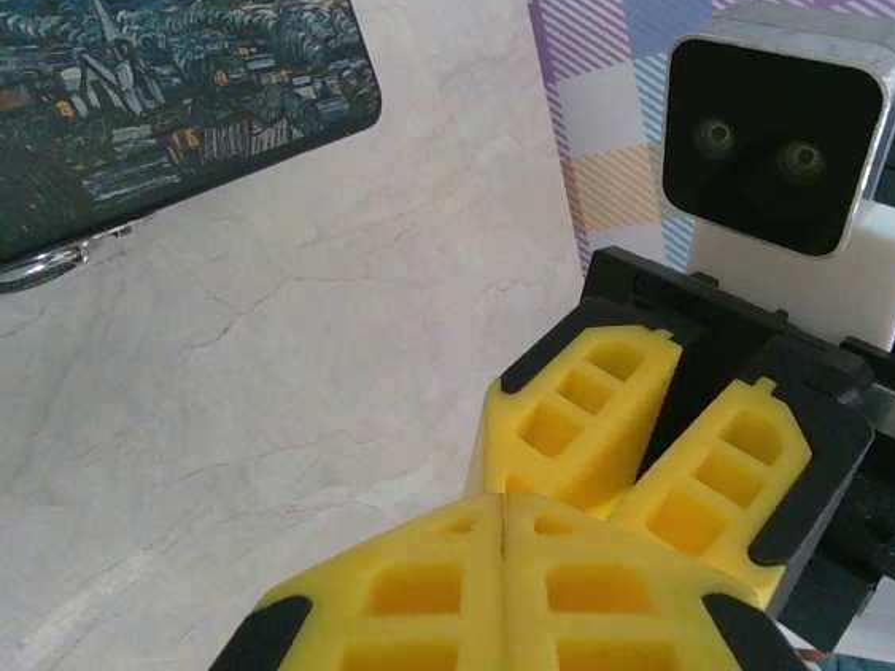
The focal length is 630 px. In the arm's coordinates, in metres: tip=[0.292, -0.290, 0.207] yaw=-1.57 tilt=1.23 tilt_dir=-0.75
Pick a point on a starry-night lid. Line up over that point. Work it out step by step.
Starry-night lid: at (182, 43)
Spot straight below the gripper: left of the picture
Offset right in the picture ≈ -0.003 m
Offset up in the picture ≈ 0.122 m
Picture right, in the arm's axes = (cos(yaw), sin(yaw)) = (cos(-1.57), sin(-1.57)) = (0.001, -1.000)
Picture up, in the arm's axes = (-sin(yaw), cos(yaw)) = (1.000, 0.001)
Move = offset right · picture right + offset up · picture up = -0.003 · (0.001, -1.000) + 0.122 · (1.000, 0.001) = (0.122, 0.003) m
Target = tip + move = (0.292, -0.290) + (0.122, 0.003) = (0.414, -0.287) m
Length of the move = √(0.122² + 0.003²) = 0.122 m
Lined up before the move (within 0.02 m)? 0.122 ≥ 0.02, so no
